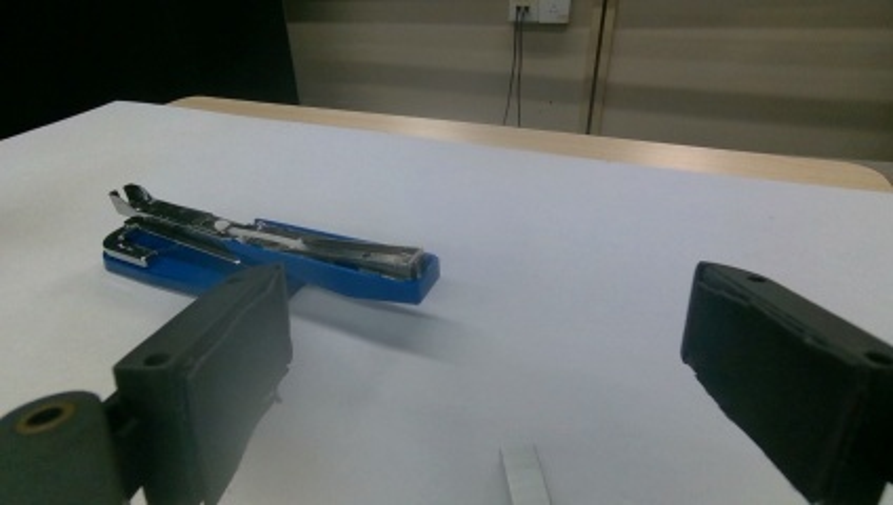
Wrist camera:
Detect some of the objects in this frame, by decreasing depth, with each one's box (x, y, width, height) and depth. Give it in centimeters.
- blue stapler: [103, 185, 337, 118], 25.4 cm
- white strip: [501, 446, 49, 59], 15.3 cm

